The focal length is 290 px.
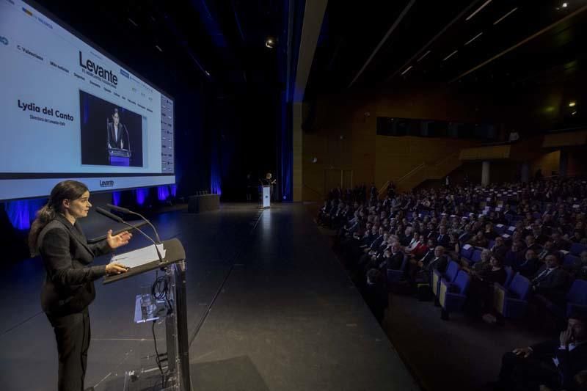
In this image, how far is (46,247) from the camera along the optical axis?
1179mm

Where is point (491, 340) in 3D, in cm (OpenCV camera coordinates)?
(209, 153, 310)

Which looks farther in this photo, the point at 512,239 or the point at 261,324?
the point at 512,239

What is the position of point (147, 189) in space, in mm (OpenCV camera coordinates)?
(-4234, -170, 8500)

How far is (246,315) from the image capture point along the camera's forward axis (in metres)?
2.38

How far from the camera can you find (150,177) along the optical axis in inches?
260

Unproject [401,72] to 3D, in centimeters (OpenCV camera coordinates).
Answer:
(483, -547, 1311)

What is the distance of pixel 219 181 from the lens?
13.0 meters

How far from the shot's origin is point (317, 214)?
11.5 meters

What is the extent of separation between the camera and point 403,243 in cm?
552

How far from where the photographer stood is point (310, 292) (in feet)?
9.31

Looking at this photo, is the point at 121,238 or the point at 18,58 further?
the point at 18,58

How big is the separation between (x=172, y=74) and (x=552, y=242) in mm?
9876

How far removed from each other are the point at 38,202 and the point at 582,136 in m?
18.7

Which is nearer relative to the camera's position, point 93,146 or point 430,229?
point 93,146

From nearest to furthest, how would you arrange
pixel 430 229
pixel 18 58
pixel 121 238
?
1. pixel 121 238
2. pixel 18 58
3. pixel 430 229

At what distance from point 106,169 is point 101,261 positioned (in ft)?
5.71

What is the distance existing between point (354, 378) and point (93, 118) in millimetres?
4870

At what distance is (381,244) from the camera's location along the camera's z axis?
513cm

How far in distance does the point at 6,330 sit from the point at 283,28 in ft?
25.3

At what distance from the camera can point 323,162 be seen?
553 inches

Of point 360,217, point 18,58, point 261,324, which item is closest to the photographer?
point 261,324

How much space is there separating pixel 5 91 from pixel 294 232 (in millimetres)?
4413
